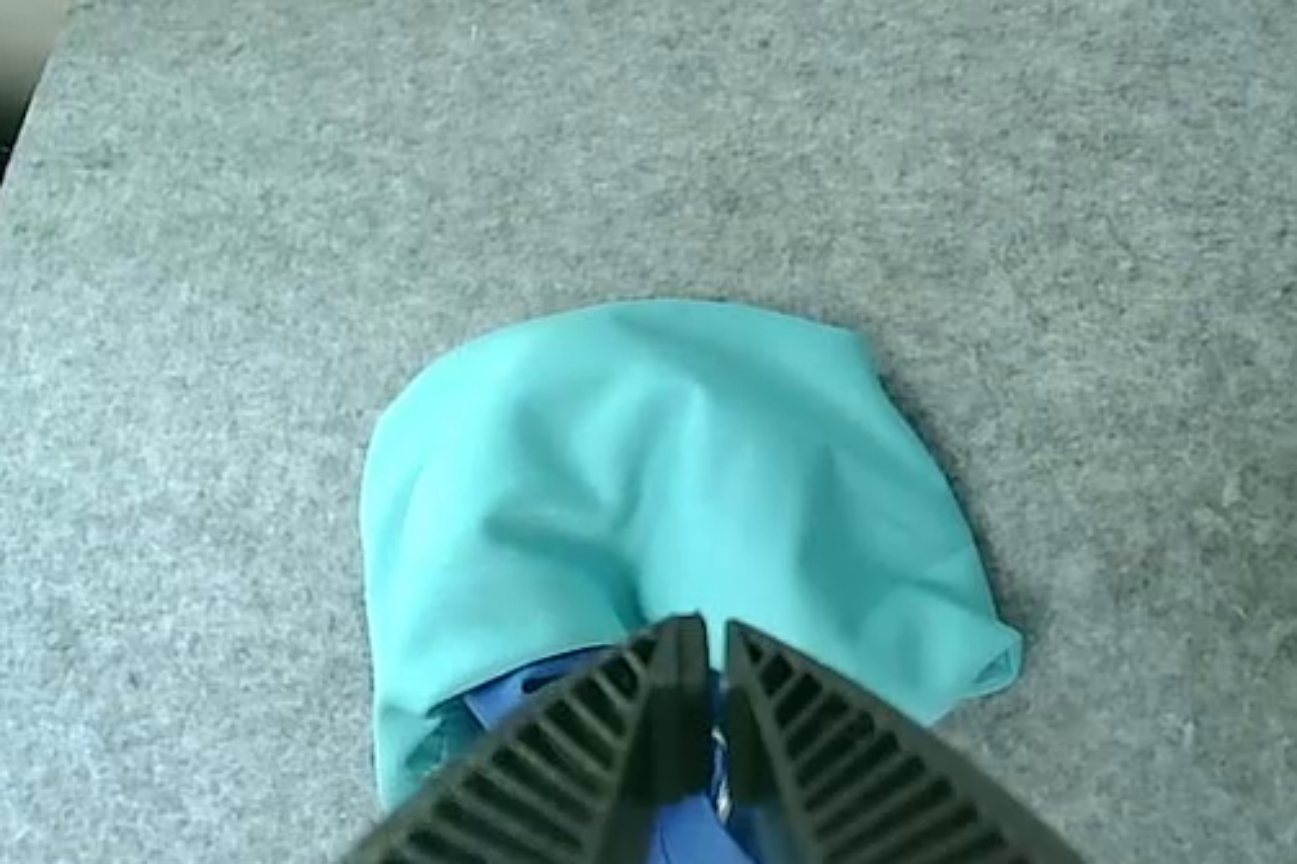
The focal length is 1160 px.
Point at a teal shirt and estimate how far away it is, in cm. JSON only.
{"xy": [607, 470], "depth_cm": 29.9}
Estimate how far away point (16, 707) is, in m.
0.394
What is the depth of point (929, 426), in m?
0.352
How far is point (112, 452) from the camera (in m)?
0.419
